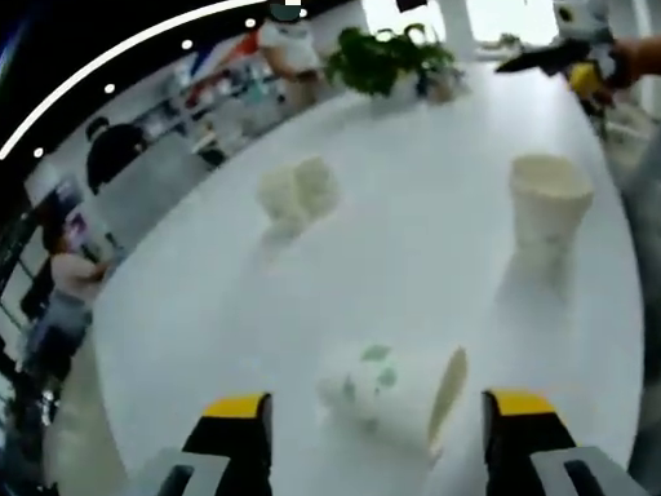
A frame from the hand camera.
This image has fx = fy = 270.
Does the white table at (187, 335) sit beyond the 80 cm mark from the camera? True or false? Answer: False.
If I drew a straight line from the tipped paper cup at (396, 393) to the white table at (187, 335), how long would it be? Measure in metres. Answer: 0.321 m
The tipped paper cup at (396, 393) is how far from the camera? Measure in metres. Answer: I'd say 0.130 m.
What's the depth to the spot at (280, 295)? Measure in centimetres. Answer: About 32.1 cm.
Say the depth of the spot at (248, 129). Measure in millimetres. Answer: Somewhere near 2517 mm.
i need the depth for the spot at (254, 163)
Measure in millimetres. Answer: Somewhere near 839 mm.
